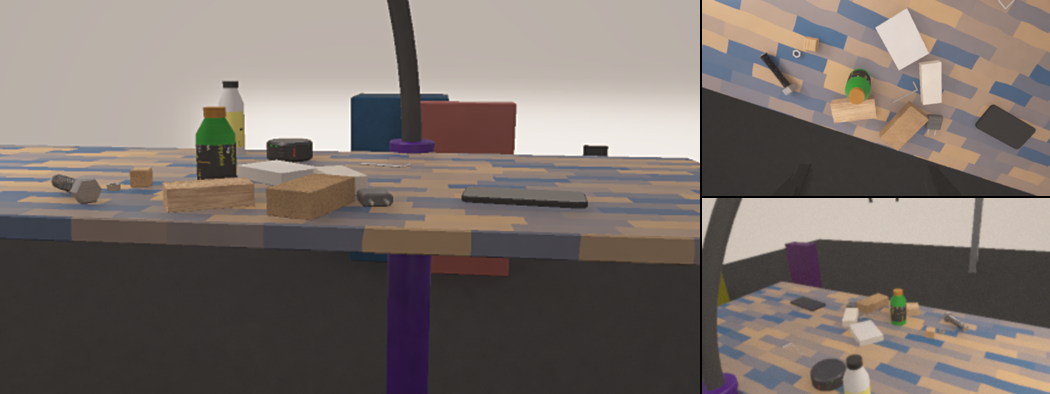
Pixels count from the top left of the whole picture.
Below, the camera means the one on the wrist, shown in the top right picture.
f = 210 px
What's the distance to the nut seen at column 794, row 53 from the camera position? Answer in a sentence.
From the look of it, the nut seen at column 794, row 53 is 471 millimeters from the camera.
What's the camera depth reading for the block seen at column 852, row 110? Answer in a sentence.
The photo places the block seen at column 852, row 110 at a depth of 500 millimeters.
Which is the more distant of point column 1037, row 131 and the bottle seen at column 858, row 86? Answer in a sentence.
Between point column 1037, row 131 and the bottle seen at column 858, row 86, the one lying at greater depth is point column 1037, row 131.
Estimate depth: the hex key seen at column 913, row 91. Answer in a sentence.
The range from the camera to the hex key seen at column 913, row 91 is 512 millimeters.
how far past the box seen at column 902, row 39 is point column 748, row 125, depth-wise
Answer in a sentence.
Seen from the camera, point column 748, row 125 lies further off than the box seen at column 902, row 39 by about 863 millimeters.
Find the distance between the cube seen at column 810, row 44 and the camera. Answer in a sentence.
The estimated depth of the cube seen at column 810, row 44 from the camera is 444 millimeters.
